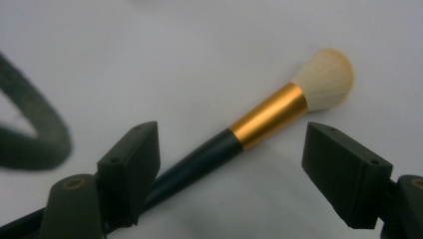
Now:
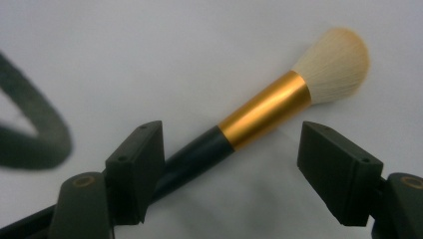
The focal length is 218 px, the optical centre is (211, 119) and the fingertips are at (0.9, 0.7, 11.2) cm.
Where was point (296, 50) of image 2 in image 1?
[294, 67]
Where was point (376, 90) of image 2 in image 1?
[362, 100]
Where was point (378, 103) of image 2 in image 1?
[365, 111]
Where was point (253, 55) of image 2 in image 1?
[257, 70]
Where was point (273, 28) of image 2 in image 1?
[273, 49]
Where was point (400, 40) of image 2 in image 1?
[378, 59]
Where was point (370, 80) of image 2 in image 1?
[355, 90]
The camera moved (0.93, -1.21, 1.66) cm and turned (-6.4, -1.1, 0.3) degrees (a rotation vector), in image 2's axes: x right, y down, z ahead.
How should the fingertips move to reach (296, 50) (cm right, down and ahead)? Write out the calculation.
Match in image 1: (294, 67)
Lens distortion: small
Corrected for the turn = (294, 67) rotated by (6.4, 1.1, -0.3) degrees = (301, 39)
Parallax in y = 39 - 50 = -11 px
Pixels from centre = 39 - 119 = -80 px
Depth = (focal length · move down - pixels from centre · move ahead) / parallax = (218 · (-1.21) - (-80) · 1.66) / (-11) = (-263.78 - (-132.8)) / (-11) = -130.98 / (-11) = 11.9 cm
Right of the camera = (x - centre x) · depth / focal length = (296 - 211) · 11.9 / 218 = 4.6 cm
Down from the camera = (y - centre y) · depth / focal length = (50 - 119) · 11.9 / 218 = -3.8 cm
Offset = (right, down, depth) - fingertips = (4.6, -3.8, 11.9) - (0.9, 0.7, 11.2) = (3.7, -4.5, 0.7) cm
If I closed now, would that point be between the fingertips? no
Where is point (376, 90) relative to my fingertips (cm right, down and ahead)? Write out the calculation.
Match in image 1: (362, 100)
Lens distortion: small
Corrected for the turn = (362, 100) rotated by (6.4, 1.1, -0.3) degrees = (371, 74)
Parallax in y = 74 - 90 = -16 px
Pixels from centre = 74 - 119 = -45 px
Depth = (focal length · move down - pixels from centre · move ahead) / parallax = (218 · (-1.21) - (-45) · 1.66) / (-16) = (-263.78 - (-74.7)) / (-16) = -189.08 / (-16) = 11.8 cm
Right of the camera ≈ 9.1 cm
Down from the camera ≈ -1.6 cm
Offset = (right, down, depth) - fingertips = (9.1, -1.6, 11.8) - (0.9, 0.7, 11.2) = (8.2, -2.3, 0.6) cm
If I closed now, would that point be between the fingertips? no
